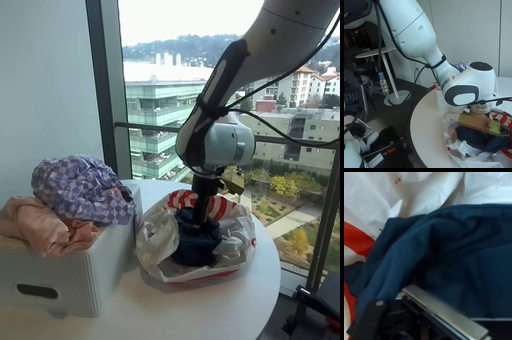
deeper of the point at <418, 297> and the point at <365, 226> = The point at <365, 226>
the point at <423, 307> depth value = 9.9cm
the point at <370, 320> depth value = 9.3cm
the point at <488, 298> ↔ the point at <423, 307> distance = 11.0cm
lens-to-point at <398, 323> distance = 11.3cm
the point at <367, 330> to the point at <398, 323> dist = 3.0cm
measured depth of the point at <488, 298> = 18.3cm
